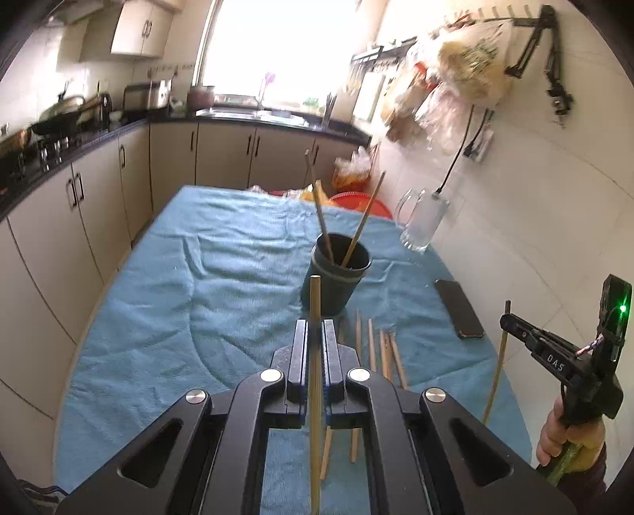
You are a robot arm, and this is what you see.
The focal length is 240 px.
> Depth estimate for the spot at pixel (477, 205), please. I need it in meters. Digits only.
0.597
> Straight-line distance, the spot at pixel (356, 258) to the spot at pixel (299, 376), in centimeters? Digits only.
28.9
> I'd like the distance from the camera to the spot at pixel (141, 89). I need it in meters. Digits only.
0.904
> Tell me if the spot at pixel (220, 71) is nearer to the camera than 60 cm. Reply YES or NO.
NO
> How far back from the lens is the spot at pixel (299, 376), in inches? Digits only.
3.2
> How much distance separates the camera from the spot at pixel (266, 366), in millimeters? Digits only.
277
